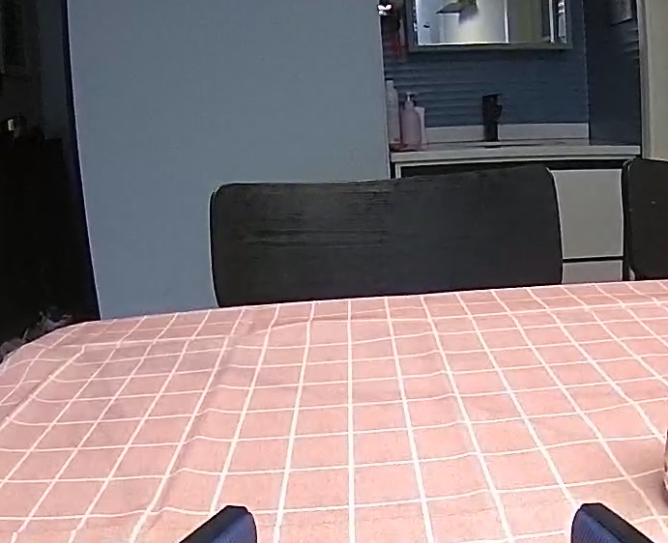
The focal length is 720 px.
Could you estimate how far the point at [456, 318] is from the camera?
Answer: 68.3 centimetres.
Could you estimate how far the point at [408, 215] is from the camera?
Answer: 83.6 centimetres.
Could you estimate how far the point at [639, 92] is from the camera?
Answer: 208.8 centimetres.
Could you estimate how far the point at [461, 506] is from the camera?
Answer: 35.9 centimetres.
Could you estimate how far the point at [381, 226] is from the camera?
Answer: 83.5 centimetres.
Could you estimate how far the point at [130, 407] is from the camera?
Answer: 54.0 centimetres.
